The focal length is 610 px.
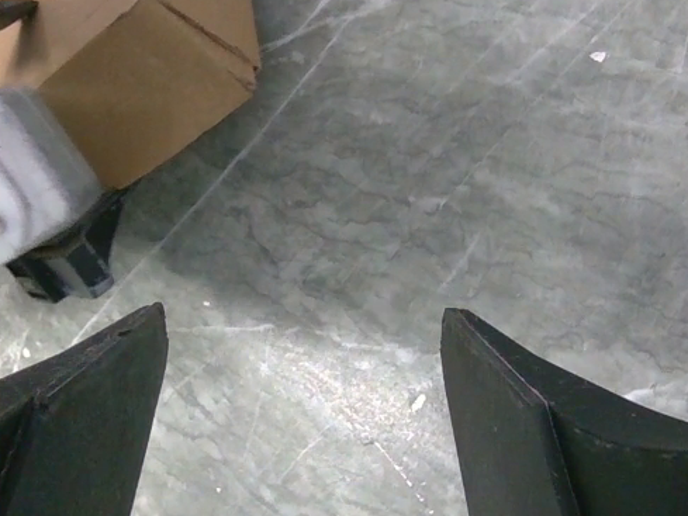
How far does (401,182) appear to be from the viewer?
0.270 metres

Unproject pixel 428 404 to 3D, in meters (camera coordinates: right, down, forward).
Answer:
(0.035, 0.061, 0.257)

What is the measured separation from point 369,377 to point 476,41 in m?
0.152

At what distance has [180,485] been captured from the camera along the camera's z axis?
0.329 m

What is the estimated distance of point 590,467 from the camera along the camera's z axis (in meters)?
0.067

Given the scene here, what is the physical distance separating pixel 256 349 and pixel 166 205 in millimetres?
104

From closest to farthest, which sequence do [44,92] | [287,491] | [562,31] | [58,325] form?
1. [562,31]
2. [44,92]
3. [287,491]
4. [58,325]

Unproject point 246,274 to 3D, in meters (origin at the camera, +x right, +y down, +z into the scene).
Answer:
(-0.050, 0.009, 0.313)

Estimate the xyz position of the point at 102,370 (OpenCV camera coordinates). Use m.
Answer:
(-0.042, 0.020, 0.105)

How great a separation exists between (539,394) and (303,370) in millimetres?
210

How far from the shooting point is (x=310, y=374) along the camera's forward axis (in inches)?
11.38

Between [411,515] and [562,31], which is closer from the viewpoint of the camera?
[562,31]

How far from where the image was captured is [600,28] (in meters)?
0.230

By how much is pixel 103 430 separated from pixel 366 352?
17.6 centimetres

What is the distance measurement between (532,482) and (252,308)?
0.774 ft

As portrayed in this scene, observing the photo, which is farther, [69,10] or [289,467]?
[289,467]

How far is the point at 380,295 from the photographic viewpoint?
272mm

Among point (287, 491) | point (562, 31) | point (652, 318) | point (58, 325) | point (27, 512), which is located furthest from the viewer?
point (58, 325)

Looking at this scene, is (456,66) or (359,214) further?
(359,214)

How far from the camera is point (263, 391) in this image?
0.996 feet

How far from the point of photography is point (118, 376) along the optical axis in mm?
114

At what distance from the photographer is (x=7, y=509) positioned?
7.5cm

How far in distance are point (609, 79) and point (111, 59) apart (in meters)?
0.197
